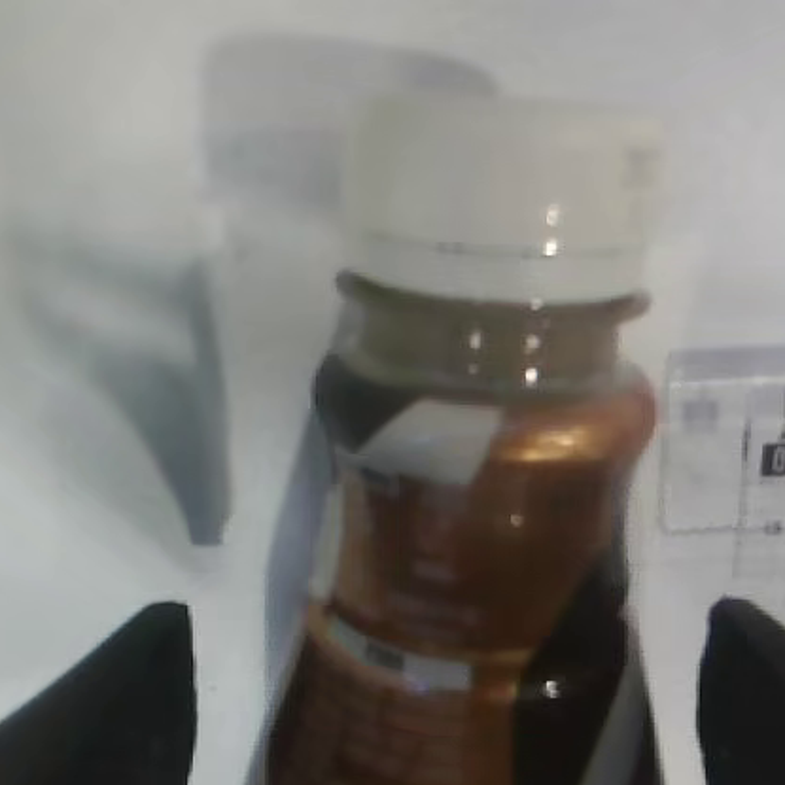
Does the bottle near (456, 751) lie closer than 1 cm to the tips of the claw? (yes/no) No.
